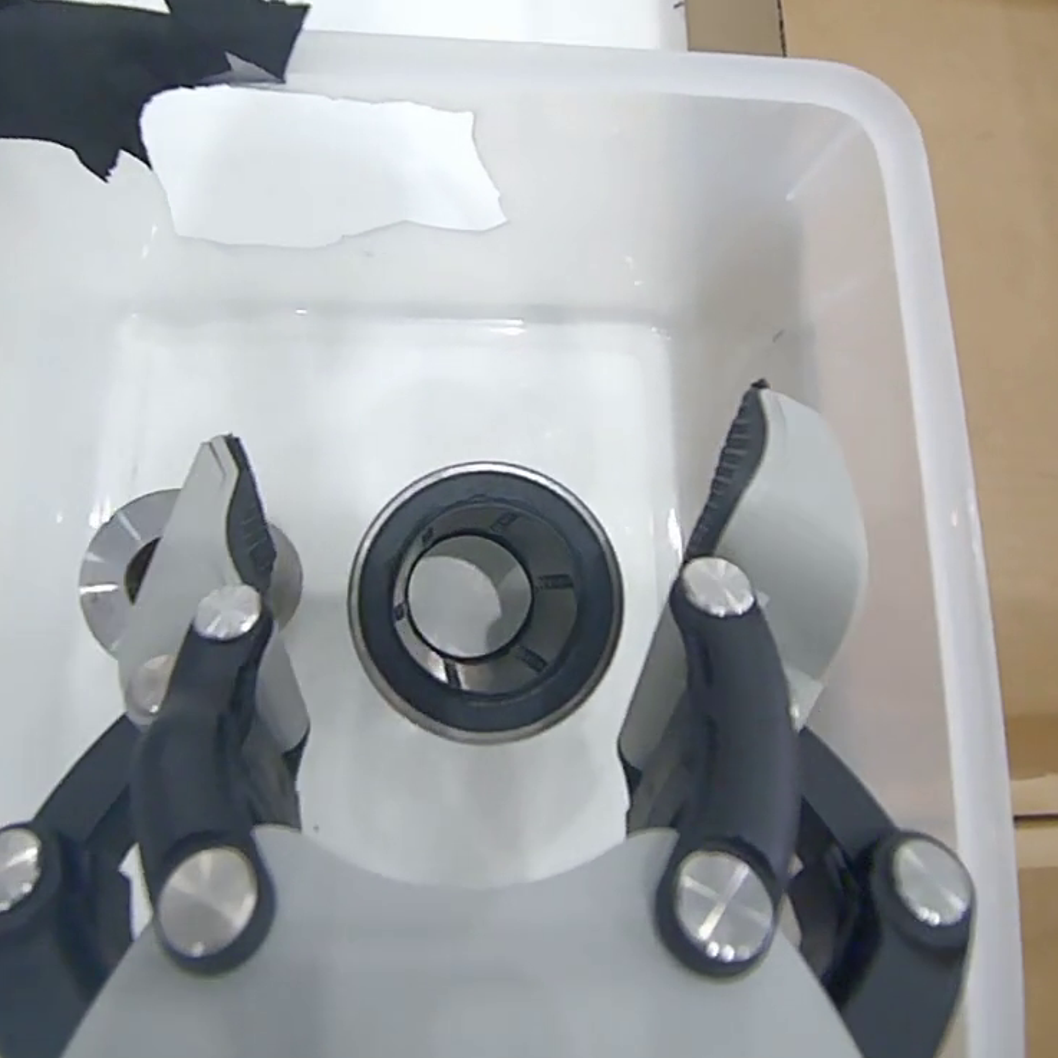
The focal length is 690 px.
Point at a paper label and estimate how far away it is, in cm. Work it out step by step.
Position in the image: (319, 167)
Opposite edges: (151, 167), (484, 167)
Apparent span = 484 - 151 = 333 px
Real span ~ 7.1 cm
Distance from the camera = focal length * real span / apparent span = 690 * 7.1 / 333 = 14.7 cm
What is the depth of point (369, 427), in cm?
20.4
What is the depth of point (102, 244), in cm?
17.5
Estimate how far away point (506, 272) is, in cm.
19.2
